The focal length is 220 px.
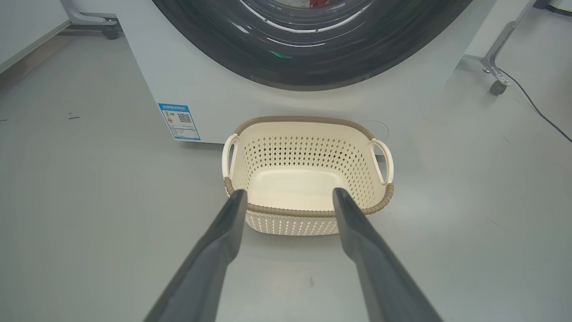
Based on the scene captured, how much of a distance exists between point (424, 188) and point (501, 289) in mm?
209

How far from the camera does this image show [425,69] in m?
0.30

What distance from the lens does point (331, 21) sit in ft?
0.91

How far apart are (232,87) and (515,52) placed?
1.38 m

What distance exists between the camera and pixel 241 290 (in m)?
0.32

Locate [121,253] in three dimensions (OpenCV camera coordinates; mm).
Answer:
(-258, 154, 333)

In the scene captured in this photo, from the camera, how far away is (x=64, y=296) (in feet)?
0.95

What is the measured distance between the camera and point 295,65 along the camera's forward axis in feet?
0.97

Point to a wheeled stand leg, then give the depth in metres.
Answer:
[497,85], 0.739 metres

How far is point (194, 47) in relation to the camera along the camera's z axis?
29.3 centimetres

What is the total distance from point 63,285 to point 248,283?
0.27m

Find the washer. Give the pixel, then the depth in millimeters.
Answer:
(215,89), 348 millimeters

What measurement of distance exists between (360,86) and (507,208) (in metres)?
0.45

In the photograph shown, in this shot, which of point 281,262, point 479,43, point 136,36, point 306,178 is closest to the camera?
point 136,36

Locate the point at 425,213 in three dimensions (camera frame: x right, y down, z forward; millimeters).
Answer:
(276, 116, 433)

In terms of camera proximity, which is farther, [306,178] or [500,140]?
[500,140]

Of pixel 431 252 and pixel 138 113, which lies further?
pixel 138 113

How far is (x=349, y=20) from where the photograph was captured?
0.897 ft

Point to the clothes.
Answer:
(318, 4)

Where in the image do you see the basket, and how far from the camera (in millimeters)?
(304, 120), 381 millimeters

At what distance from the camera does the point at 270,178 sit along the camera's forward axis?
0.44 m
